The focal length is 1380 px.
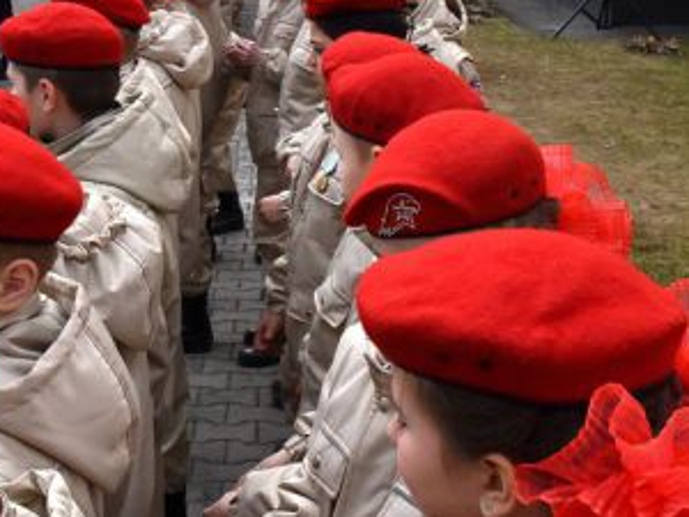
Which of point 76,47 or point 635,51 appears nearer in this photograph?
point 76,47

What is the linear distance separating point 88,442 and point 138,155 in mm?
1434

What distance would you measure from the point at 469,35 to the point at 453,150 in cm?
1363

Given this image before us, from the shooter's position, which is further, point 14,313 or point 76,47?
point 76,47

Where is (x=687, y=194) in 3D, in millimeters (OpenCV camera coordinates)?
(2204, -418, 9084)

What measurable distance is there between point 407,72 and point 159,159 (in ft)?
2.88

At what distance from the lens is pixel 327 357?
3.70 meters

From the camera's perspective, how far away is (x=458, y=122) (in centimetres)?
260

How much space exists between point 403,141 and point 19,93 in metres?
1.43

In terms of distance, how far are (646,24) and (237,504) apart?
1351 cm

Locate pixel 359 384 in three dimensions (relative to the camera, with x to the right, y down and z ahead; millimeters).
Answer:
(27, 232, 2554)

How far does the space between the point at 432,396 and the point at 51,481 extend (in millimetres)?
590

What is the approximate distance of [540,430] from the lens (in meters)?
1.67

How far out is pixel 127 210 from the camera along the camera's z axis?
3.49m

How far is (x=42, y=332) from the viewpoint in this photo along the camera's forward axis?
2.47 m

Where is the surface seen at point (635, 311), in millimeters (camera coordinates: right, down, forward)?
(343, 62, 1670)

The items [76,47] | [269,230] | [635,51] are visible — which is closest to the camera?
[76,47]

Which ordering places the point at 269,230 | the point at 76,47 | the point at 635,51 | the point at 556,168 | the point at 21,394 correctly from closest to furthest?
the point at 21,394 → the point at 556,168 → the point at 76,47 → the point at 269,230 → the point at 635,51

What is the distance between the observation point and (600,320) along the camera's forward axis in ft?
5.38

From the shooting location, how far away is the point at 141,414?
3020 mm

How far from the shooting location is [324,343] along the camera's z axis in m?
3.69

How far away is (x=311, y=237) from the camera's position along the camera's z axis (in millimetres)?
4342

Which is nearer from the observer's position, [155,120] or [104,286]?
[104,286]
